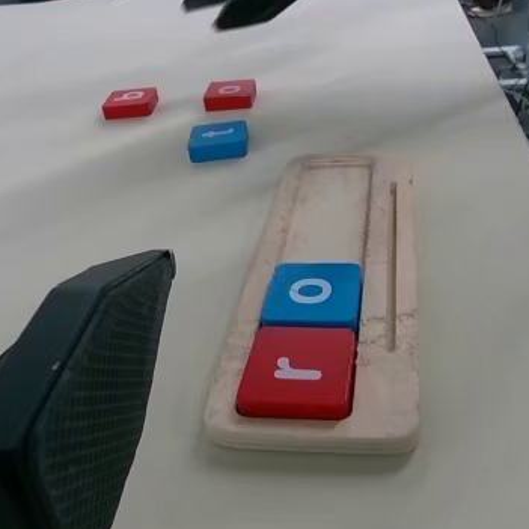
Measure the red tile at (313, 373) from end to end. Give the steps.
Actual size ≈ 3.0 cm
Endpoints: (244, 371), (354, 375)
Size in pixels = √((354 - 244)² + (375 - 371)²) = 110 px
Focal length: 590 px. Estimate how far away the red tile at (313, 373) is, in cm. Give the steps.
Depth = focal length × actual size / size in pixels = 590 × 3.0 / 110 = 16.1 cm
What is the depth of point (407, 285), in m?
0.195
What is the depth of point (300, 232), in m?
0.229
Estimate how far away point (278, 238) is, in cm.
22.6
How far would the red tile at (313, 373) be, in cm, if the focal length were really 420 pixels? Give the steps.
Depth = focal length × actual size / size in pixels = 420 × 3.0 / 110 = 11.5 cm
